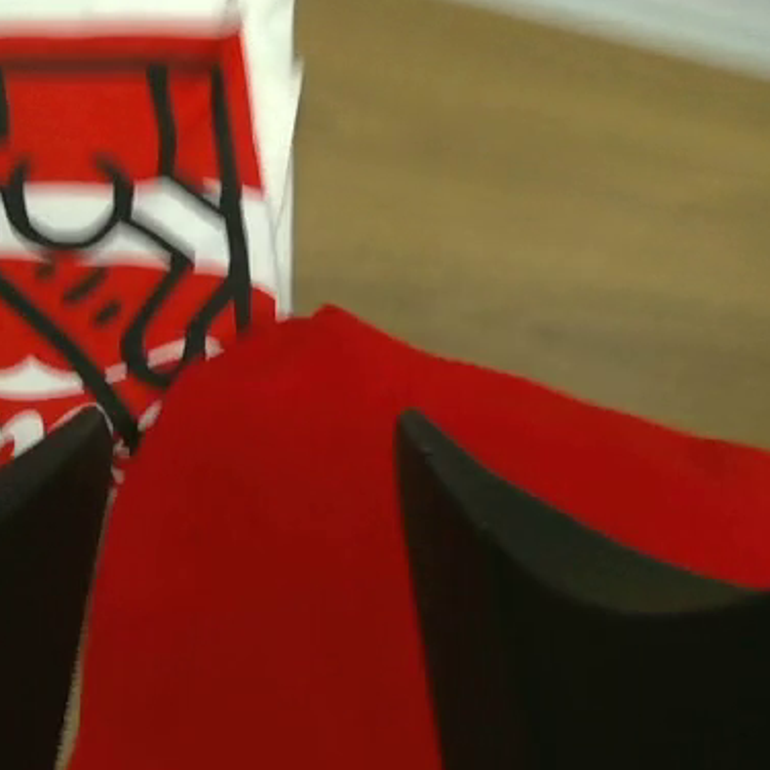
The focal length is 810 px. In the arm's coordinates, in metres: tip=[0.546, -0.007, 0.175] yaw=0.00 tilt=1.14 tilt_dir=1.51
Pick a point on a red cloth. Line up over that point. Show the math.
Red cloth: pixel (257, 653)
Going straight down, the gripper lands at: (215, 474)
Gap right in the picture: about 0.013 m
Gap up in the picture: about -0.052 m
Picture right, in the arm's axes = (cos(yaw), sin(yaw)) = (cos(0.00), sin(0.00)) = (1.000, 0.000)
Picture up, in the arm's axes = (-sin(yaw), cos(yaw)) = (0.000, 1.000)
Move = gap right * picture right + gap up * picture up = 0.013 * (1.000, 0.000) + (-0.052) * (0.000, 1.000) = (0.013, -0.052) m
Goal = tip + move = (0.546, -0.007) + (0.013, -0.052) = (0.559, -0.059) m
Distance to move = sqrt(0.013^2 + (-0.052)^2) = 0.054 m
Lined up already (within 0.02 m)? 0.054 >= 0.02, so no
